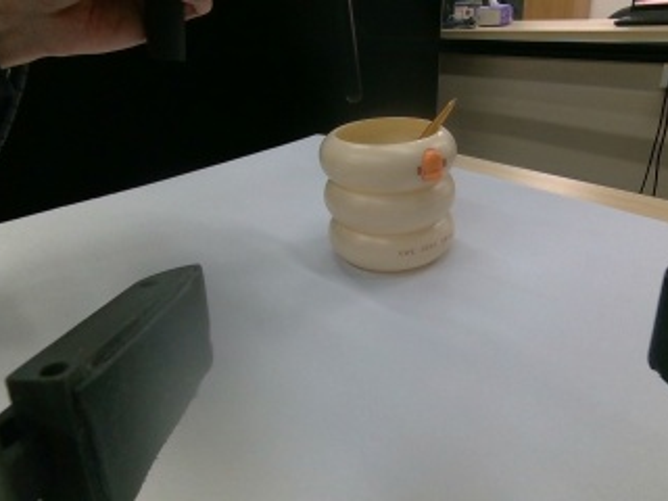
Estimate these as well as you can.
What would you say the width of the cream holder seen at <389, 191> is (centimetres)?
9.7
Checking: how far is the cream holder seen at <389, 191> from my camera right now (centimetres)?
31.2
